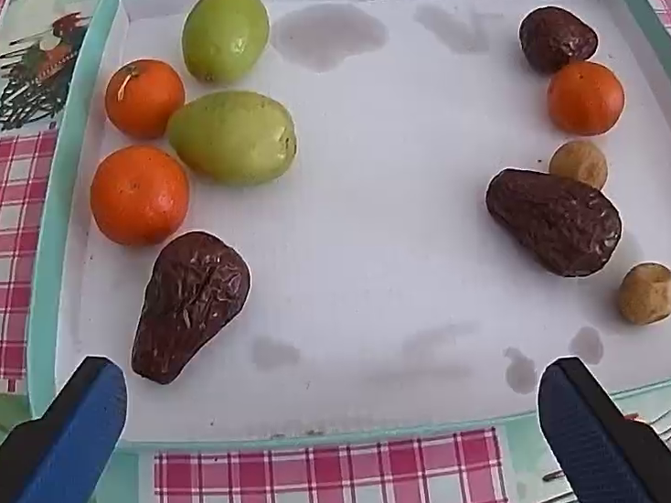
<question>To tow the smaller tangerine at (145,91) farther from the wrinkled brown fruit at (557,37), which way should the robot drag it, right or left?
A) right B) left</question>
<answer>B</answer>
<question>After rotating the frame by 180°, which direction from the smaller tangerine at (145,91), right or left, would you look to find the wrinkled brown fruit at (557,37)?
A) right B) left</question>
<answer>B</answer>
